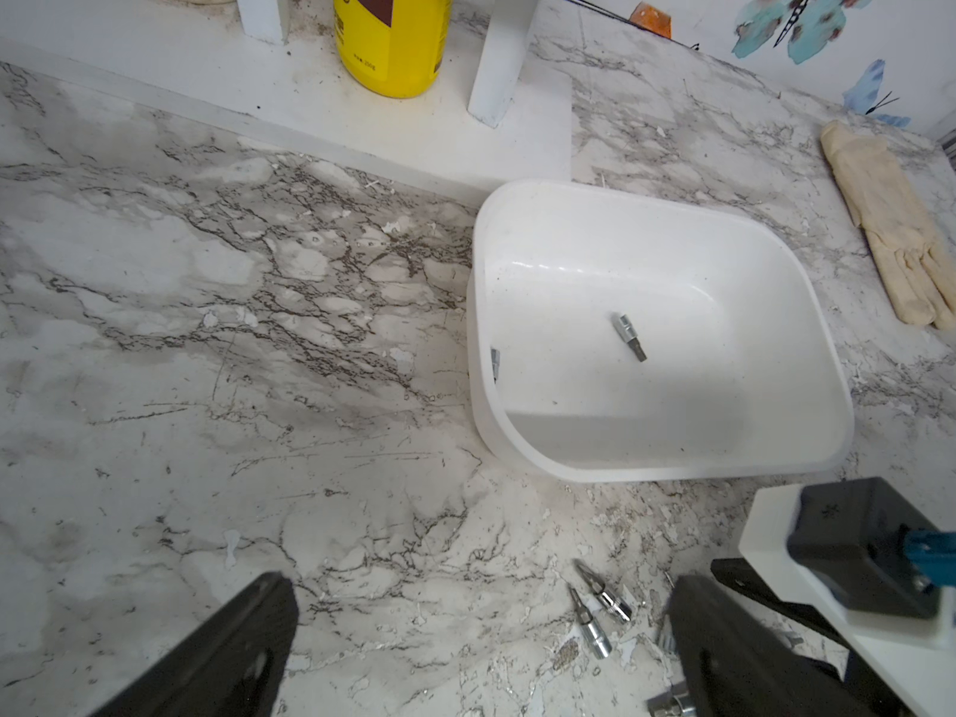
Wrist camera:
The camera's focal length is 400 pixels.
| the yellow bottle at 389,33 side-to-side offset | Left: 55 millimeters. |
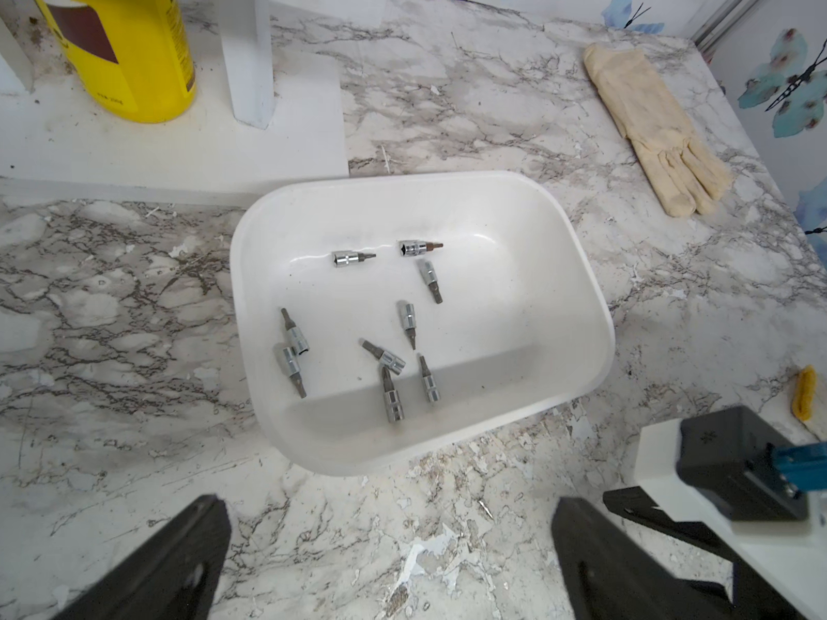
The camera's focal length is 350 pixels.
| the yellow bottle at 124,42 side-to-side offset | Left: 152 millimeters. |
